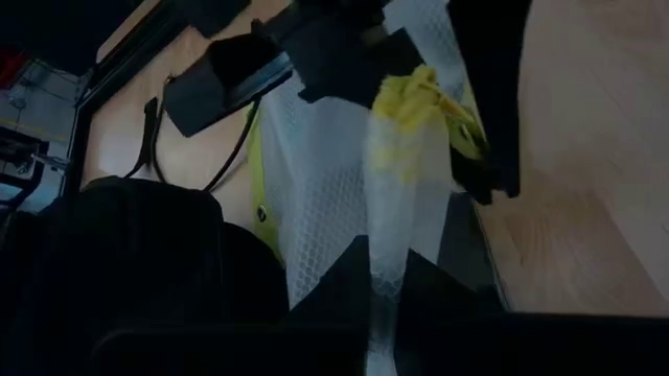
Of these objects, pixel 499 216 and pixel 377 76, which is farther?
pixel 499 216

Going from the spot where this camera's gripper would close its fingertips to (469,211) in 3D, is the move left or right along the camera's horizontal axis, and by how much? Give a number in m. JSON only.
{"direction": "right", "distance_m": 0.066}

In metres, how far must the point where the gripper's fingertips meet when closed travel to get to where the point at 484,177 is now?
0.052

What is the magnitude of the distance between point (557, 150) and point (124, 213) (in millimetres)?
263

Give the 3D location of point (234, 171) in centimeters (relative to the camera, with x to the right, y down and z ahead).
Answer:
(-9.8, -1.9, 32.4)

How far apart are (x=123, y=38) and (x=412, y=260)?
65.0 cm

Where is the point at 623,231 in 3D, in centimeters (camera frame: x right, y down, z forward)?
(13.3, 1.9, 15.5)

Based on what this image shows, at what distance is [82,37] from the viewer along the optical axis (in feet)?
3.640

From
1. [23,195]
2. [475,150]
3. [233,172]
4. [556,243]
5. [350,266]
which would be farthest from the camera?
[23,195]

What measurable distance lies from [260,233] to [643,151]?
0.243m

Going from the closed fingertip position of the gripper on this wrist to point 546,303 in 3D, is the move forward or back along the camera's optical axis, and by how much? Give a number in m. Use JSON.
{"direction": "forward", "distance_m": 0.054}

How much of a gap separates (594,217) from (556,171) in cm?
2.9

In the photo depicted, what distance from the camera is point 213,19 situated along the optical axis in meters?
0.118

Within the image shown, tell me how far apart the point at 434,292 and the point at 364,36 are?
7.8cm

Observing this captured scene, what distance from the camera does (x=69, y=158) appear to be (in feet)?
1.716

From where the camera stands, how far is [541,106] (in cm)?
19.1

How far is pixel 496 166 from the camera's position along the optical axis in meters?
0.118

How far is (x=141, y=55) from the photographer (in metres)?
0.508

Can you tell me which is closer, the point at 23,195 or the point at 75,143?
the point at 75,143

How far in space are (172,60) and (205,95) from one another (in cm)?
42.3

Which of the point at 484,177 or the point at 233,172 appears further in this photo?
the point at 233,172

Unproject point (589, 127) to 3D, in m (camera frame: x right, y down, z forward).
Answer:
(0.132, -0.033, 0.175)

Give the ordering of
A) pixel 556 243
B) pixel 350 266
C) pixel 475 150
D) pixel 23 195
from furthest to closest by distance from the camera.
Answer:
pixel 23 195
pixel 556 243
pixel 475 150
pixel 350 266

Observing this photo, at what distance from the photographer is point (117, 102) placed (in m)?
0.530

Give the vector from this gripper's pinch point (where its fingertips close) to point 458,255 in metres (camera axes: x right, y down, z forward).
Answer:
(0.057, 0.016, 0.077)

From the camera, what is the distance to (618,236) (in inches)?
6.13

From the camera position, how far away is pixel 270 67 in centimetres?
12.5
